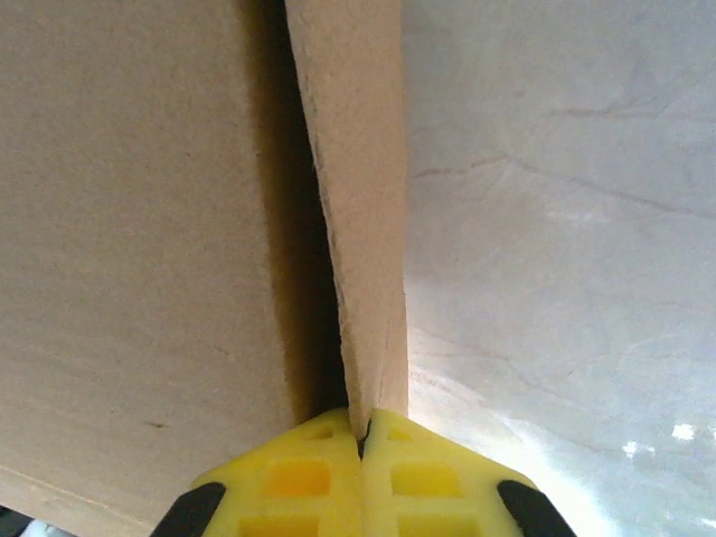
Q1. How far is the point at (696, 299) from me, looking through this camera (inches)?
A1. 5.1

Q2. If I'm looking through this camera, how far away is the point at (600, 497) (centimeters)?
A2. 20.8

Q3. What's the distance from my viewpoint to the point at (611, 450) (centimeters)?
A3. 18.5

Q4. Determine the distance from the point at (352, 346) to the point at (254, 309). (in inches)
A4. 0.8

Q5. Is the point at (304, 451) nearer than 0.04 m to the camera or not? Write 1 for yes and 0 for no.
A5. 0

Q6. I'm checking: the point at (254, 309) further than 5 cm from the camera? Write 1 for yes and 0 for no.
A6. 1

